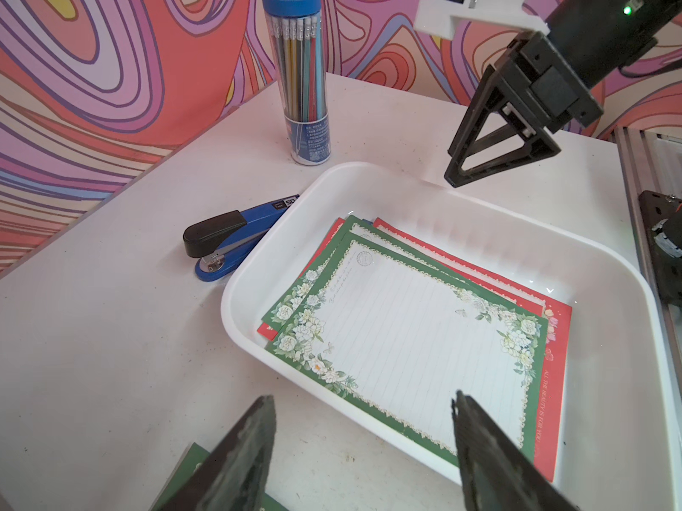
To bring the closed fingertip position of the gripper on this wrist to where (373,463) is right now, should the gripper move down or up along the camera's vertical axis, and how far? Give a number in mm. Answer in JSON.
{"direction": "down", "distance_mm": 114}

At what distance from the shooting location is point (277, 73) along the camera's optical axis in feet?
1.30

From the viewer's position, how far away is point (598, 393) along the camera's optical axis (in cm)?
24.2

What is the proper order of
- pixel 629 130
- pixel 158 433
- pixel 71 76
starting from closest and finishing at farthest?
pixel 158 433 → pixel 71 76 → pixel 629 130

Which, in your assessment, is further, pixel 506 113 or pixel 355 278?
pixel 355 278

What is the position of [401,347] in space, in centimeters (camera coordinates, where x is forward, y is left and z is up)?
(29.3, -6.4, -8.9)

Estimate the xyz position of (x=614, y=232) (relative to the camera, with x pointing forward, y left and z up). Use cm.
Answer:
(37.4, -38.7, 3.1)

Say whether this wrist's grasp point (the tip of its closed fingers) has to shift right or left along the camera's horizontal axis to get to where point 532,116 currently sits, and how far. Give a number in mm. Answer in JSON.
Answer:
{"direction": "right", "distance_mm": 132}

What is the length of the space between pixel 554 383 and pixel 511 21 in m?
0.29

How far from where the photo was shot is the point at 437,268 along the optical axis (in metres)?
0.35

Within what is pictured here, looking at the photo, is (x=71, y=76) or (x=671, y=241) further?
(x=71, y=76)

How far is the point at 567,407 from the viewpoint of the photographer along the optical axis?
0.25m

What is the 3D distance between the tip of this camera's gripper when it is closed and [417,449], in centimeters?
12.0

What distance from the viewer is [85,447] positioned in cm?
26.4

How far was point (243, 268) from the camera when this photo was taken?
0.895 feet

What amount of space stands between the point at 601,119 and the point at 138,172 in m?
0.88

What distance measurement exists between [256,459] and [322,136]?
432 millimetres

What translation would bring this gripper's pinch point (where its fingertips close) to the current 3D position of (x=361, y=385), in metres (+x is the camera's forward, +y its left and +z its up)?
(0.177, -0.013, -0.066)

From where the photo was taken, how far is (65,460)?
0.26m

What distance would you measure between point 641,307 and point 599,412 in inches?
3.80

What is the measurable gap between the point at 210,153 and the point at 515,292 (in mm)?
510

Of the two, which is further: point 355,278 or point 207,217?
point 207,217

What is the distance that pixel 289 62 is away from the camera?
370 millimetres

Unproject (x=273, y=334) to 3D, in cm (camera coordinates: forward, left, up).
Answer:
(30.6, 6.9, -7.7)

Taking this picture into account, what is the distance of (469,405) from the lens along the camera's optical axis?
3.31 inches

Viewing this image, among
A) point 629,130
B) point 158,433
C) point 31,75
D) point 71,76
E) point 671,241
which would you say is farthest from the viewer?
point 629,130

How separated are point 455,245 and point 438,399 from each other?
17.8 cm
